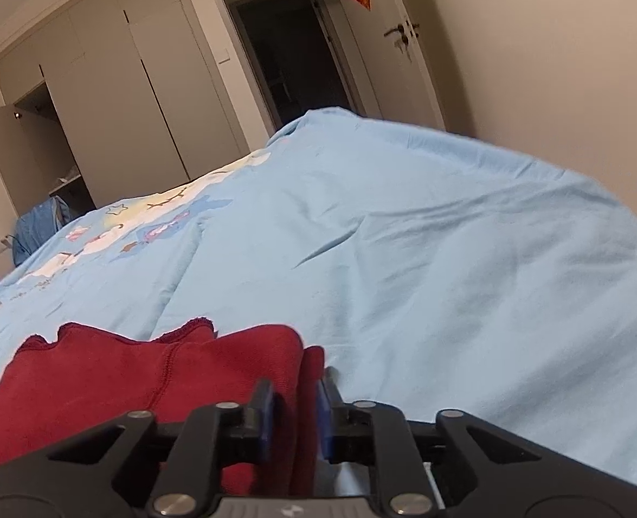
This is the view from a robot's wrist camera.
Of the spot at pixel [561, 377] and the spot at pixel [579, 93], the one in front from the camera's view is the spot at pixel [561, 377].
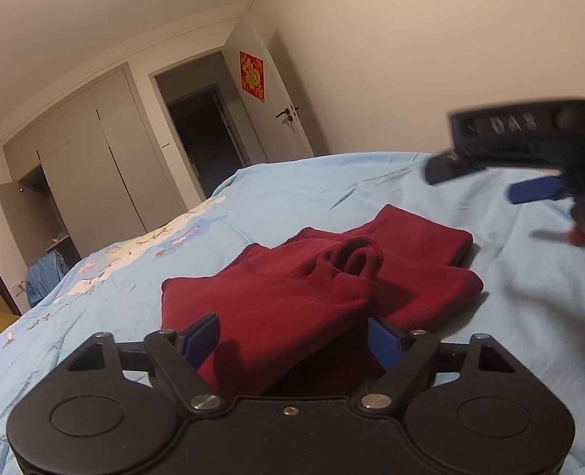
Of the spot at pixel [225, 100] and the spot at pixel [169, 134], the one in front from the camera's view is the spot at pixel [169, 134].
